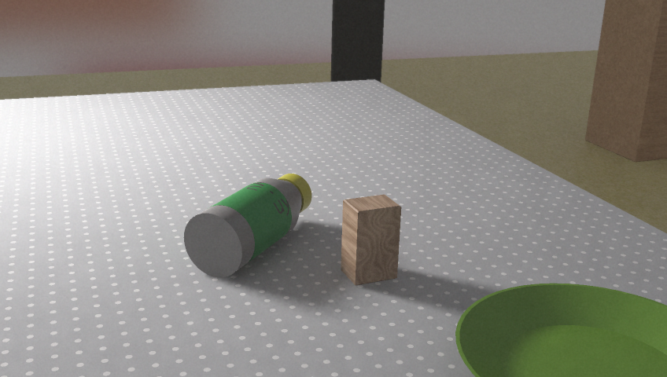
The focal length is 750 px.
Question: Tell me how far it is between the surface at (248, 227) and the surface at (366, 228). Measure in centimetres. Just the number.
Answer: 7.3

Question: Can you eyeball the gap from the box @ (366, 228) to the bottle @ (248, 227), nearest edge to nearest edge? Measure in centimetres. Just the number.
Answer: 4.6

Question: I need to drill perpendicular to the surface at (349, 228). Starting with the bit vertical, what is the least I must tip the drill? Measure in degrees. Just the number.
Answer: 90

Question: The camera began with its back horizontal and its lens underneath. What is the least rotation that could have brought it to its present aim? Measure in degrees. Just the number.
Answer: 70

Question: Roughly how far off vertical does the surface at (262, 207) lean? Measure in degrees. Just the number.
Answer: 47

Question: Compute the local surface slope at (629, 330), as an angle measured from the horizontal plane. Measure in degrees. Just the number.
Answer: 31

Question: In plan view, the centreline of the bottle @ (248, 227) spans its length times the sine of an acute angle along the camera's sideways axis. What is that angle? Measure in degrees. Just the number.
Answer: 25

